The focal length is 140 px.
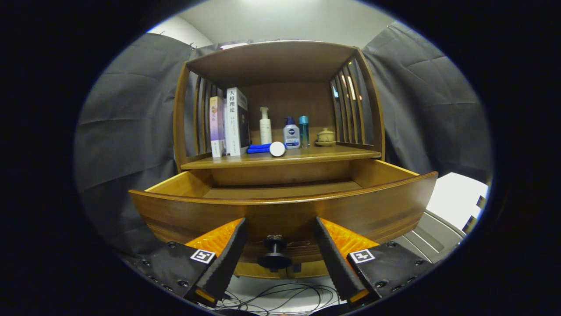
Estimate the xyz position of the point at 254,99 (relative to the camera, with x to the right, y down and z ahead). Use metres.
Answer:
(-0.140, -0.352, 0.613)

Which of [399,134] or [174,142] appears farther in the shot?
[399,134]

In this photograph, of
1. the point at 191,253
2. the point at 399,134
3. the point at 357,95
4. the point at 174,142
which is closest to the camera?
the point at 191,253

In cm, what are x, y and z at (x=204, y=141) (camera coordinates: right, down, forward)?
(-28.2, -8.9, 45.1)

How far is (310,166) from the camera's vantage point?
474 mm

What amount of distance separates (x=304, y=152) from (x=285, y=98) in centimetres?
37.1

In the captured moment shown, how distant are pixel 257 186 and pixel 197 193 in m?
0.197

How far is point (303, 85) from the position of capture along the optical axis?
0.594 meters

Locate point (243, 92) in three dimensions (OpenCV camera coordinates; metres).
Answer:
(-0.196, -0.402, 0.606)

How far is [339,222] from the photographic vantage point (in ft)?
0.477

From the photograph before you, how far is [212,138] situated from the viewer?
433 mm

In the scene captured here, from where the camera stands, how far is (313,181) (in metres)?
0.482

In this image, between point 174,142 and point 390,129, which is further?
point 390,129

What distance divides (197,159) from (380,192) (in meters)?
0.476

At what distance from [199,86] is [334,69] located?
20.75 inches

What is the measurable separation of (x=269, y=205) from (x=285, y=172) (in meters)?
0.340

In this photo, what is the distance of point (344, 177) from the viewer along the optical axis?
48.2cm

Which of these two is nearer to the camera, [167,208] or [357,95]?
[167,208]

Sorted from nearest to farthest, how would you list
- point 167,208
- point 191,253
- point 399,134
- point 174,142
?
1. point 191,253
2. point 167,208
3. point 174,142
4. point 399,134

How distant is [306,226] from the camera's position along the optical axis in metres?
0.145

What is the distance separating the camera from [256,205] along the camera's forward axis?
0.138m

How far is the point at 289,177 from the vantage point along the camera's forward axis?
480 millimetres

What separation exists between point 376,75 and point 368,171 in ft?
4.309
